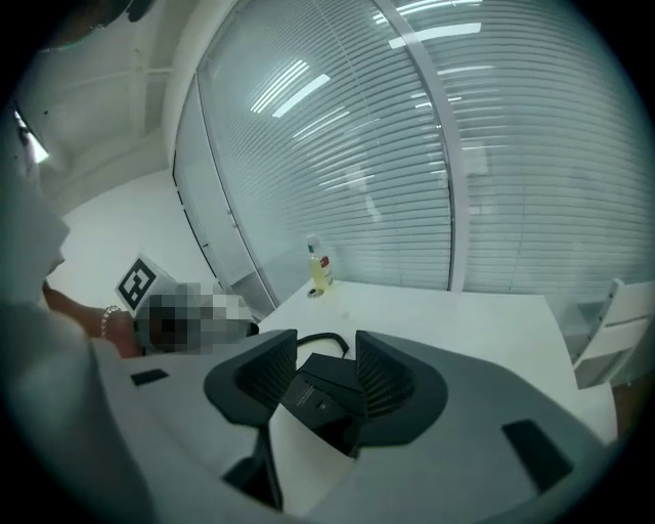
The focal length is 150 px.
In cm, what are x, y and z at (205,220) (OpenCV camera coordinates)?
(-124.7, -39.4, 130.6)

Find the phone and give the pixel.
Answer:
[319,400]

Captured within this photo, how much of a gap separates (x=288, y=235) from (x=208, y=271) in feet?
8.252

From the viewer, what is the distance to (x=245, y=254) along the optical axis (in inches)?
39.59

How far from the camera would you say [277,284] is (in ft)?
3.130

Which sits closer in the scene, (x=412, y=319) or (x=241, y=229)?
(x=412, y=319)

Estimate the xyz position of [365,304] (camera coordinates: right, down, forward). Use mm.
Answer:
(107, 128, 421)

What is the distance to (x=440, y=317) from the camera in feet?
0.967

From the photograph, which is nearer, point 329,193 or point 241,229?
point 329,193

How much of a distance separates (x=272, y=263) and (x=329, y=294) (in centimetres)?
49.3

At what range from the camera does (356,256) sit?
0.533 metres

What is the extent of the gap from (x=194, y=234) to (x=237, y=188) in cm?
218.9

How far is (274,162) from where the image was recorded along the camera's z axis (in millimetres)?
529

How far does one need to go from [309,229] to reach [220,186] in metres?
0.701

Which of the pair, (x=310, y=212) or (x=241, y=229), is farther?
(x=241, y=229)

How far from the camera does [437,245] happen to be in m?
0.364

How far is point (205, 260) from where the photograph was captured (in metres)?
2.254

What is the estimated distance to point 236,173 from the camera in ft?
2.249
